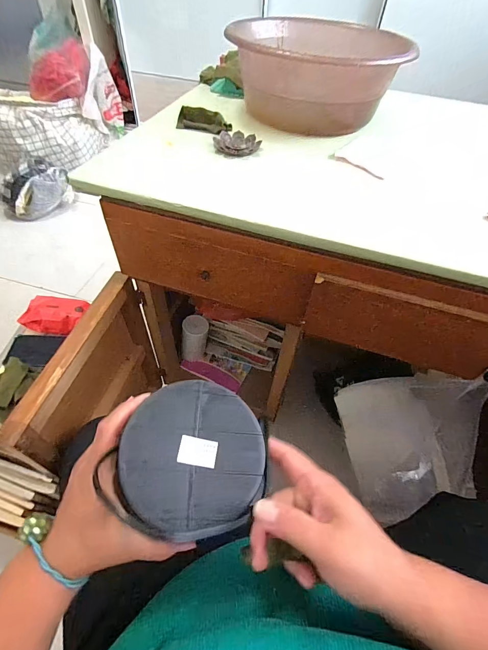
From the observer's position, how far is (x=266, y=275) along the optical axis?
1.520 feet

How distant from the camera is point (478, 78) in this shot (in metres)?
1.416

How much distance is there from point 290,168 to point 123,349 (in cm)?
47.7

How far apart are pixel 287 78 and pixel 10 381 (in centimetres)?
71.2

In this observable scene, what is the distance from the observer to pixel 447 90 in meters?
1.511

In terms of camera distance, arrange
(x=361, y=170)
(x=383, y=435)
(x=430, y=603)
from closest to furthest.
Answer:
(x=430, y=603), (x=361, y=170), (x=383, y=435)

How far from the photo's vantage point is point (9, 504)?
659 mm

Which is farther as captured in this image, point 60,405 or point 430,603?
point 60,405

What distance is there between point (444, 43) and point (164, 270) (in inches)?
68.86

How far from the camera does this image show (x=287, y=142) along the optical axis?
53.8 centimetres

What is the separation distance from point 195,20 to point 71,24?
3.183ft

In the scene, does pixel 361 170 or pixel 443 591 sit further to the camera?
pixel 361 170

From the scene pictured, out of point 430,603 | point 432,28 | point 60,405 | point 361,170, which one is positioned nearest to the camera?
point 430,603

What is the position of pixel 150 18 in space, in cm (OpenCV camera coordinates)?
(-44.7, -146.5, 154.7)

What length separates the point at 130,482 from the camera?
24.2 centimetres

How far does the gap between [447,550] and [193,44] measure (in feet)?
7.001

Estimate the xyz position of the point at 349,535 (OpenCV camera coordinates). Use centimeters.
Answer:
(7.3, 14.5, 22.4)

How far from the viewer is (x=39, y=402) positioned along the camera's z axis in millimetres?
440

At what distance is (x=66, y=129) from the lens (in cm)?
161.2

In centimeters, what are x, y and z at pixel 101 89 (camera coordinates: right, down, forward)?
(-74.7, -123.3, 169.6)

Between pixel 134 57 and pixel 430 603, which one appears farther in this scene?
pixel 134 57

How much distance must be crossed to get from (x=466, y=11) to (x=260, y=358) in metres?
1.644

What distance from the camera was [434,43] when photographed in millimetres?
1422
